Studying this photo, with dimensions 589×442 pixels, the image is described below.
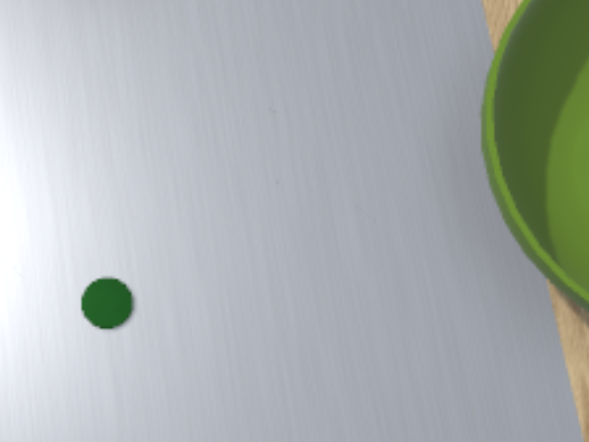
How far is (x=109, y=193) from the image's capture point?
0.392 meters

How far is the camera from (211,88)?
0.416 m

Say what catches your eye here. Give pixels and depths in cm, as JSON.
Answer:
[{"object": "coin", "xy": [106, 303], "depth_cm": 37.4}]

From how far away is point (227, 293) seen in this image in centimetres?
38.5

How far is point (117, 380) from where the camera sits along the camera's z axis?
365 mm
